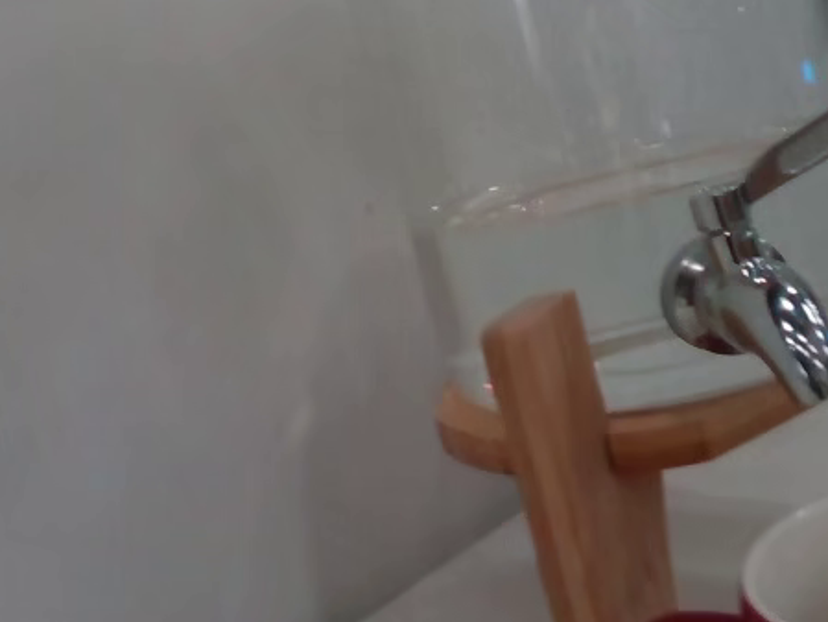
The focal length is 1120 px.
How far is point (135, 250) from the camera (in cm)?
41.5
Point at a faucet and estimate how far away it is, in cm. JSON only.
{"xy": [731, 294], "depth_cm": 27.8}
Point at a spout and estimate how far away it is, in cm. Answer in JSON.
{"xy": [764, 309], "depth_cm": 26.9}
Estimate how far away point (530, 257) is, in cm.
32.5
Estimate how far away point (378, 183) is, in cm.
49.9
